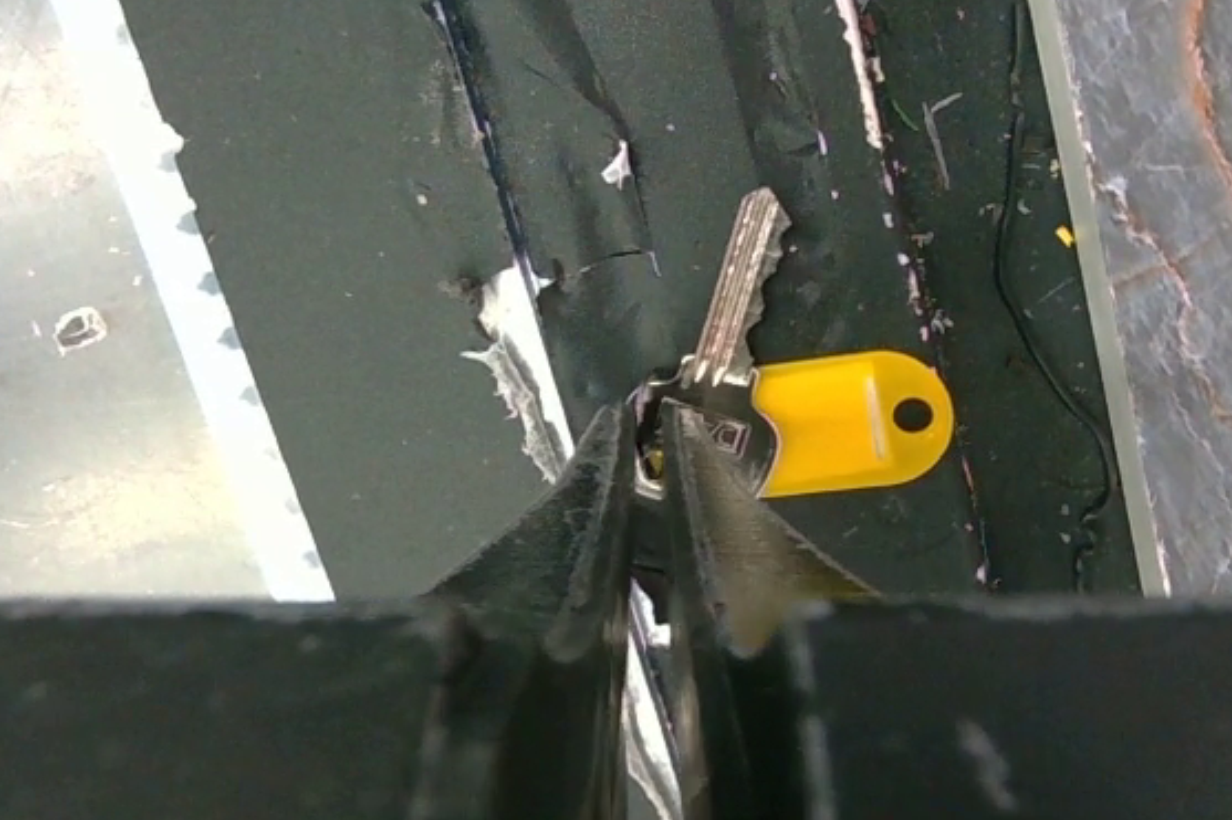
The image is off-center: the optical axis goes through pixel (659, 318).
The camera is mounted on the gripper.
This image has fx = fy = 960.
Input: Express the location of the key blade relative to the camera as a 3D vector in millimetres, with the axes being x right, y down, z forward.
Output: (10, 7, 151)
Input: Taking the camera as the origin, where is the yellow key? Express it as x, y, z in millimetres along x right, y down, z forward.
Output: (31, 14, 150)
